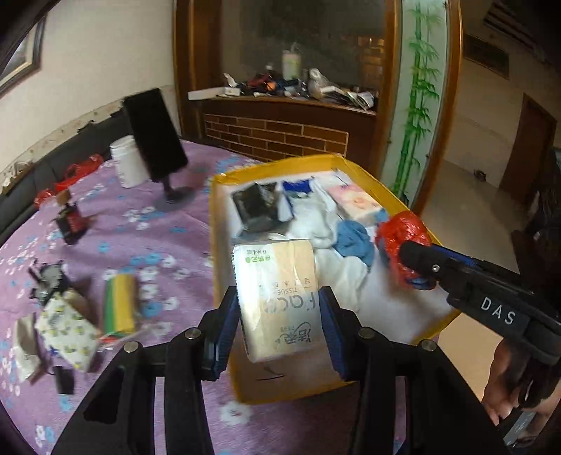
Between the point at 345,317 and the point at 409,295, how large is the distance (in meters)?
0.152

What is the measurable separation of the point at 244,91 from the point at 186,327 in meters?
1.190

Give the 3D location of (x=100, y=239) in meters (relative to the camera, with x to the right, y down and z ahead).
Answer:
(-0.294, 0.006, 0.264)

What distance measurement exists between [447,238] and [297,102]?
1527 mm

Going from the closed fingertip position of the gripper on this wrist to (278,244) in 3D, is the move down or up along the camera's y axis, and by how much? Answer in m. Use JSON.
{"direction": "up", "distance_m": 0.030}

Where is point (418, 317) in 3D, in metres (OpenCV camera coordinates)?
(0.139, 0.082, 0.173)

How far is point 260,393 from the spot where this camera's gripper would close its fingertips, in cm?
9.3

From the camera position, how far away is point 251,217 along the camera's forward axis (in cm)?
24.4

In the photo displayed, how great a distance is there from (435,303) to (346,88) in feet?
3.239

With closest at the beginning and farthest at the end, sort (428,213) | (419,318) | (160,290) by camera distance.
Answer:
(419,318)
(160,290)
(428,213)

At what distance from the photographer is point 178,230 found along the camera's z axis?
28.4 cm

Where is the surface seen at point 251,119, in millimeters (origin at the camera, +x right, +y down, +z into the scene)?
(-144, -596, 983)

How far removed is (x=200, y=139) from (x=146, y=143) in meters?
1.229

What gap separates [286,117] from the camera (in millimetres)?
876

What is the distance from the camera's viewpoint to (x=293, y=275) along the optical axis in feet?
0.377

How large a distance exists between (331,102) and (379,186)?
0.686 meters

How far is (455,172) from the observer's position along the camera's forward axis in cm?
251.5

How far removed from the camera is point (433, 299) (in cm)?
18.2

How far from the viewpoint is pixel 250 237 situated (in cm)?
23.2

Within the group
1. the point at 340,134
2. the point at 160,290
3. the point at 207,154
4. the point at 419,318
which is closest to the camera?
the point at 419,318

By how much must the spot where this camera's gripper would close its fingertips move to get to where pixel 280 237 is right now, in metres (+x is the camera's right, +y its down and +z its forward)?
(0.001, -0.033, 0.099)

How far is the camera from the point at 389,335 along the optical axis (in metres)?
0.166

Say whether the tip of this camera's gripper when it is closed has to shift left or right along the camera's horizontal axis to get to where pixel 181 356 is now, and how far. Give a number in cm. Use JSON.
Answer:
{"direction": "left", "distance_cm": 3.4}

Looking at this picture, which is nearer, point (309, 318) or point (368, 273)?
point (309, 318)

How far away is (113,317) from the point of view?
0.515 feet

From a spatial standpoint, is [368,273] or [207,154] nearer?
[368,273]

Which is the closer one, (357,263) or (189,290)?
(357,263)
